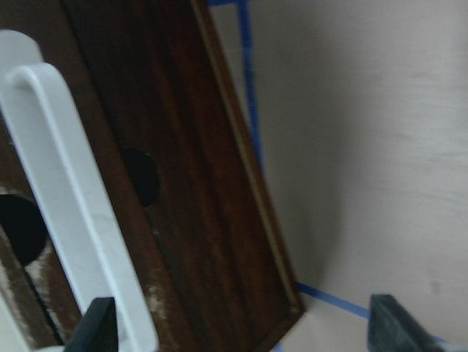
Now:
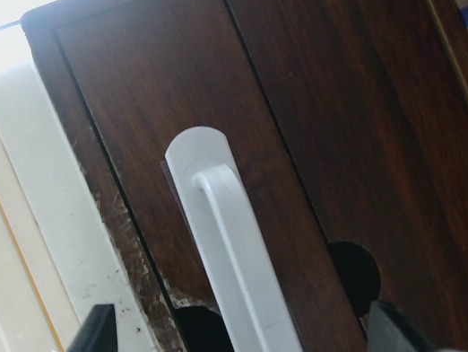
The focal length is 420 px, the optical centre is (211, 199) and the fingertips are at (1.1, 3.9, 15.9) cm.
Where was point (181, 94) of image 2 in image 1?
out of view
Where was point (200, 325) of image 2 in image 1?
[15, 212]
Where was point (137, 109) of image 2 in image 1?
out of view
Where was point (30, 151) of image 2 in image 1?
out of view
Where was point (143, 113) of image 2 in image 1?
out of view
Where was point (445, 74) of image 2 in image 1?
[196, 36]
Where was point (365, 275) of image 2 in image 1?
[148, 175]
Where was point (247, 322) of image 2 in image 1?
[69, 193]
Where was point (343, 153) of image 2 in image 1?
[131, 79]
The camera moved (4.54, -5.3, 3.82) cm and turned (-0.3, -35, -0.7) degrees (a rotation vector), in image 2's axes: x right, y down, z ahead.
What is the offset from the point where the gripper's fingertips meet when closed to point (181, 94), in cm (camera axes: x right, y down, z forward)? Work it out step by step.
In image 1: out of view, so can't triangulate
Estimated depth ≈ 19.3 cm
Right of the camera = (x − centre x) × depth / focal length = (181 − 211) × 19.3 / 420 = -1.4 cm
Down from the camera = (y − centre y) × depth / focal length = (94 − 199) × 19.3 / 420 = -4.8 cm
From the fingertips = (right, down, depth) − fingertips = (-1.4, -4.8, 19.3) − (1.1, 3.9, 15.9) = (-2.5, -8.7, 3.4) cm
Would the fingertips close on that exact spot? no
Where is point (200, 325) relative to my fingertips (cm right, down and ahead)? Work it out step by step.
In image 1: (15, 212)
Lens distortion: small
With the camera's turn undone = (15, 212) rotated by (0.3, 35, 0.7) degrees = (285, 208)
Disparity in y = 208 − 325 = -117 px
Pixels from centre = 208 − 199 = 9 px
Depth = (focal length × move down − pixels from centre × move ahead) / disparity = (420 × (-5.3) − 9 × 3.82) / (-117) = (-2226 − 34.38) / (-117) = -2260.38 / (-117) = 19.3 cm
Right of the camera = (x − centre x) × depth / focal length = (200 − 211) × 19.3 / 420 = -0.5 cm
Down from the camera = (y − centre y) × depth / focal length = (325 − 199) × 19.3 / 420 = 5.8 cm
From the fingertips = (right, down, depth) − fingertips = (-0.5, 5.8, 19.3) − (1.1, 3.9, 15.9) = (-1.6, 1.9, 3.4) cm
Would the fingertips close on that exact spot? no
